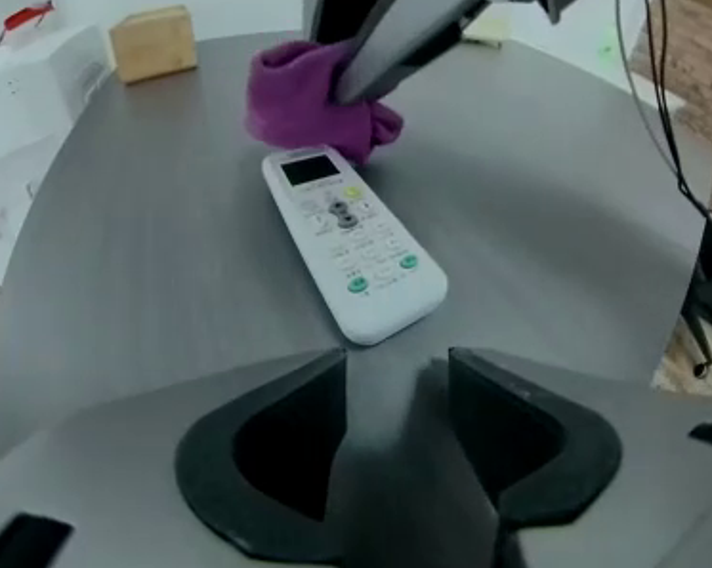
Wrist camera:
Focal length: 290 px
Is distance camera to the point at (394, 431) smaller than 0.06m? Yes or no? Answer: no
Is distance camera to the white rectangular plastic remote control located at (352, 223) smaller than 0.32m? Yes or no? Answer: yes
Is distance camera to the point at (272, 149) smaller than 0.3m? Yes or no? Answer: yes
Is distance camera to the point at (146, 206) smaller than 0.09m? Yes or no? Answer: no
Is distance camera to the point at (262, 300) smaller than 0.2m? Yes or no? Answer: yes
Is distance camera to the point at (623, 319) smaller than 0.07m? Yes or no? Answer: no
